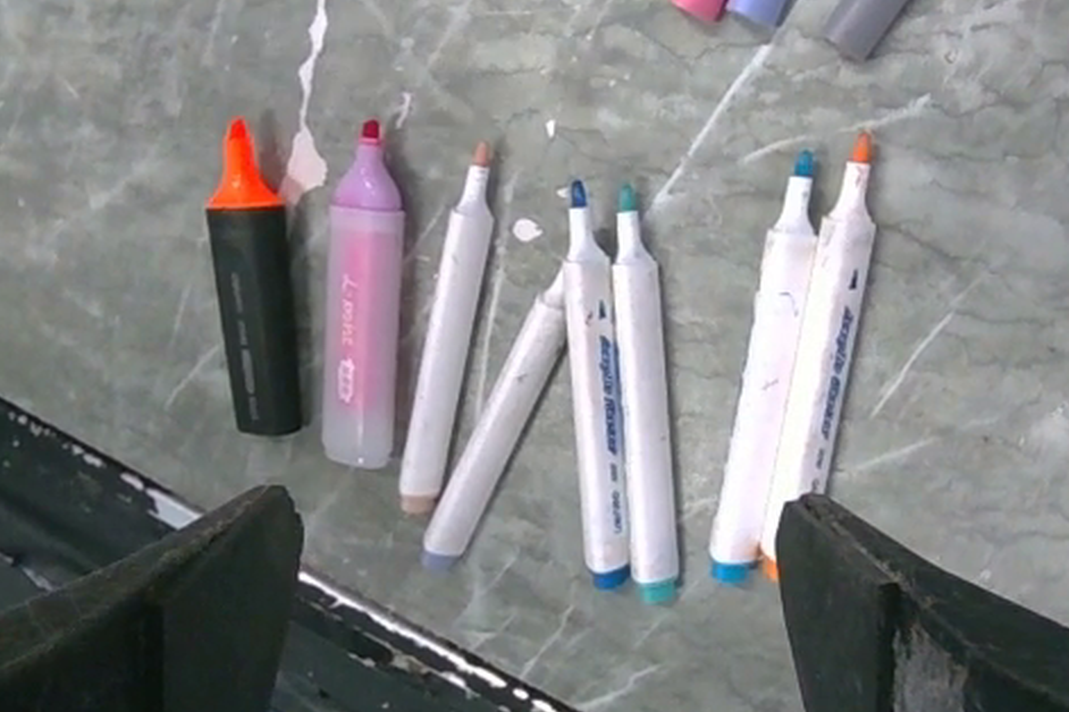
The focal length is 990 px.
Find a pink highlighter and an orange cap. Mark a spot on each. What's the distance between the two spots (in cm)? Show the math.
Pink highlighter: pixel (368, 205), depth ≈ 28.2 cm
Orange cap: pixel (241, 191), depth ≈ 30.0 cm
Difference in the image plane ≈ 4.3 cm
Depth difference = 30.0 − 28.2 = 1.8 cm
Straight-line distance = √(difference in the image plane² + depth difference²) = √(4.3² + 1.8²) = 4.7 cm
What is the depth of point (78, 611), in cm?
9.7
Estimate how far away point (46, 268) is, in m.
0.366
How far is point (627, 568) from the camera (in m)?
0.276
